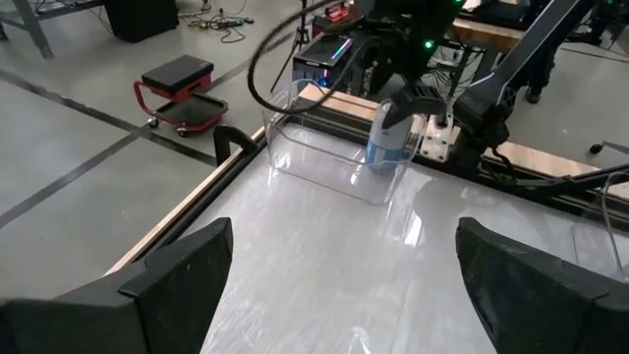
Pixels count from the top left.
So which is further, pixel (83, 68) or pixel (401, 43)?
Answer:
Pixel (83, 68).
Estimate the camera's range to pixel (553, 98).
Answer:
2.586 meters.
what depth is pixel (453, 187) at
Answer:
0.584 meters.
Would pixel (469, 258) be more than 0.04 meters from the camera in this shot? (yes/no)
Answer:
Yes.
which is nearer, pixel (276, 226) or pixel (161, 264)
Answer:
Pixel (161, 264).
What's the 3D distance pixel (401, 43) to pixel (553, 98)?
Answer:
2.905 meters.
